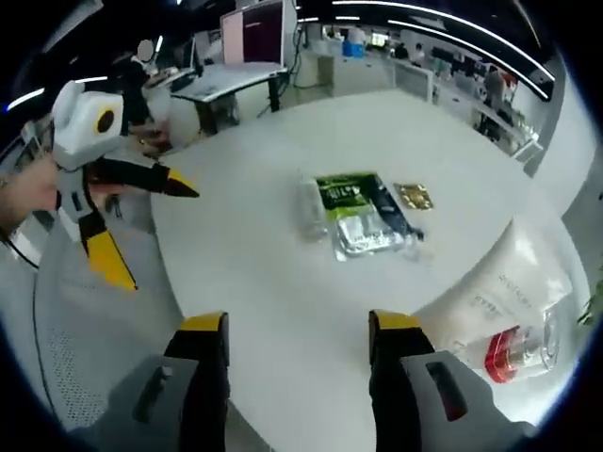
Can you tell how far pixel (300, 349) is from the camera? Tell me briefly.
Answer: Estimated at 17.9 centimeters.
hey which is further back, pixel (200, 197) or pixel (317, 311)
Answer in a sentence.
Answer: I'd go with pixel (200, 197).
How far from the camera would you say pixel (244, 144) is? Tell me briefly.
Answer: Approximately 42.1 centimeters.
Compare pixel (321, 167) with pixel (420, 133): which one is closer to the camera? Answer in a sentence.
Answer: The nearer one is pixel (321, 167).
